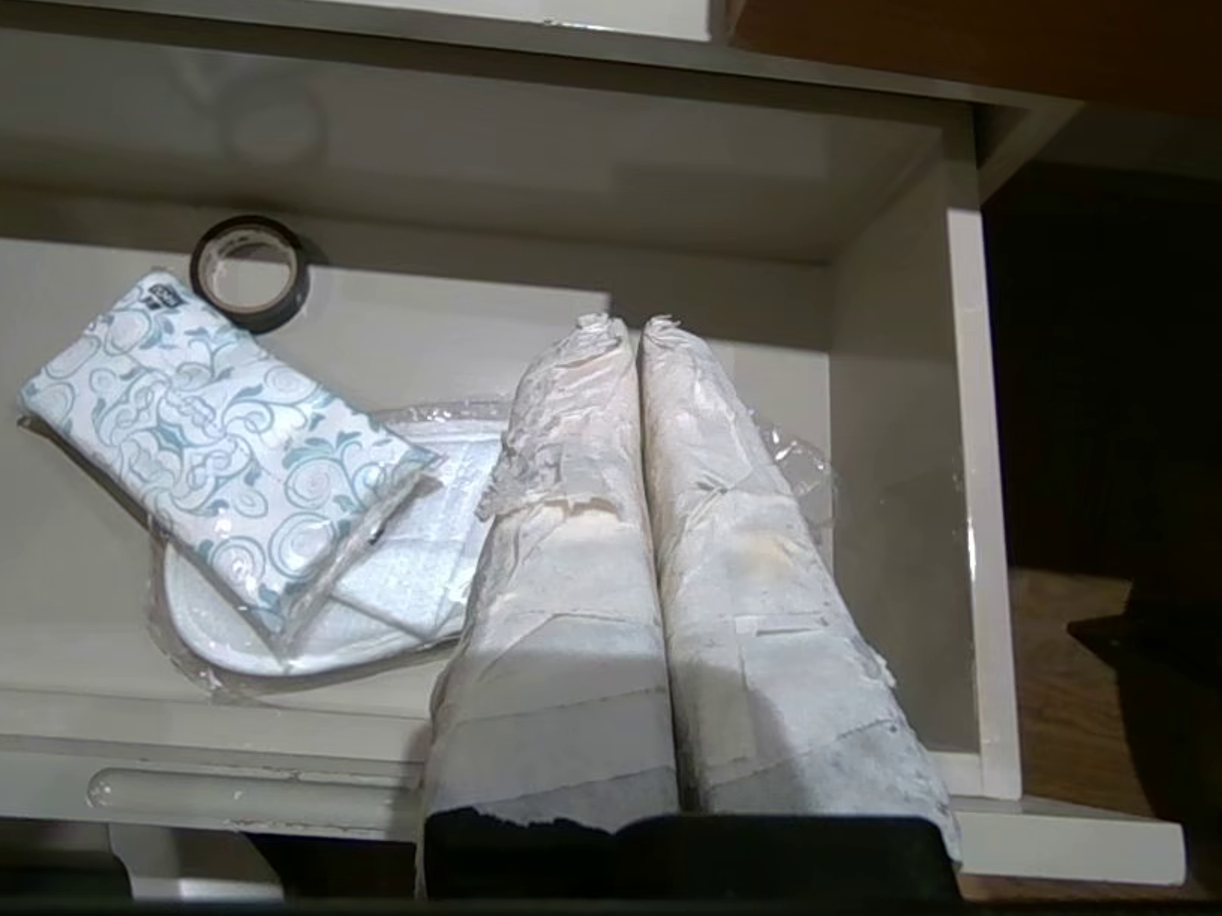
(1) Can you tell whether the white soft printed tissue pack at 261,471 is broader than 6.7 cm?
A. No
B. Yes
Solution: B. Yes
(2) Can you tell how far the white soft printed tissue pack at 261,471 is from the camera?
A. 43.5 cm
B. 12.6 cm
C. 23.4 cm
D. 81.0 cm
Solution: A. 43.5 cm
